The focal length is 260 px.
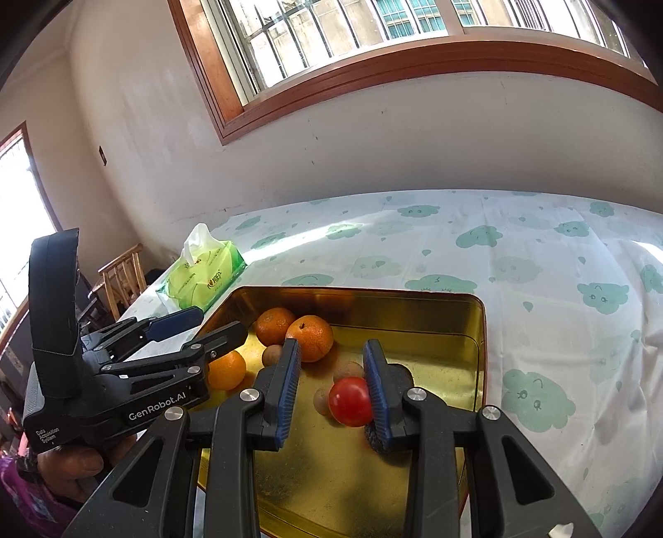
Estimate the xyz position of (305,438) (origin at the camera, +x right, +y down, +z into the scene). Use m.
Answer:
(-0.019, 0.116, 0.162)

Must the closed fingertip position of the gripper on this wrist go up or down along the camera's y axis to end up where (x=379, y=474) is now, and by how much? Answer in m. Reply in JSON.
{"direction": "down", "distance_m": 0.087}

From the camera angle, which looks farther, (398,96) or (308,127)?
(308,127)

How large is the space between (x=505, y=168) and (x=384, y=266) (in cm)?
37.7

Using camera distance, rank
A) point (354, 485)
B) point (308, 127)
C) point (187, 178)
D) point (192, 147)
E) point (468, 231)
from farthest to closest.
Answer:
1. point (187, 178)
2. point (192, 147)
3. point (308, 127)
4. point (468, 231)
5. point (354, 485)

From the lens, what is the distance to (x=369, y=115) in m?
0.475

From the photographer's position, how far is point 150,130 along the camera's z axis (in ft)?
2.845

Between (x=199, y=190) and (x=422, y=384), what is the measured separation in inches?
45.42

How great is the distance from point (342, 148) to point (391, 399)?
2.005 feet

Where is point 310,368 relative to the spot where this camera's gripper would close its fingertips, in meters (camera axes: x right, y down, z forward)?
(-0.018, 0.039, 0.083)

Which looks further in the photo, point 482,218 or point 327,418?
point 482,218

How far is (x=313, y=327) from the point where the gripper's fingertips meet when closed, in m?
0.079

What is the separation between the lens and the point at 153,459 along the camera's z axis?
46 mm

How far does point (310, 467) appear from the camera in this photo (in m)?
0.143

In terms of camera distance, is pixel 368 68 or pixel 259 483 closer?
pixel 259 483

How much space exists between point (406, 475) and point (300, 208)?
1.673 ft

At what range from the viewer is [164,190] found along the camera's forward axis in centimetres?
114.7

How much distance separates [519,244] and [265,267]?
0.356 metres

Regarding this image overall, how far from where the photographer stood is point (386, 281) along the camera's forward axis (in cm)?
27.2

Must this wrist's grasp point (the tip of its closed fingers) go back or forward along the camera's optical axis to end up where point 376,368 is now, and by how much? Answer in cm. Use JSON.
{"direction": "back", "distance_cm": 3.2}

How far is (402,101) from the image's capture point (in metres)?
0.418

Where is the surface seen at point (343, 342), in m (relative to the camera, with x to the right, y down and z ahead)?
(0.012, 0.054, 0.224)

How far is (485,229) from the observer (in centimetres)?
28.4

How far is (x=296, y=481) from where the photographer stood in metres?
0.136

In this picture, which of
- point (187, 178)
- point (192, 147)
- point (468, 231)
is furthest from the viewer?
point (187, 178)

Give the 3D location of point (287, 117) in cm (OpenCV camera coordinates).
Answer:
(-11.5, -43.6, 56.9)

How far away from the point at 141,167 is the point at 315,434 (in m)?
1.732
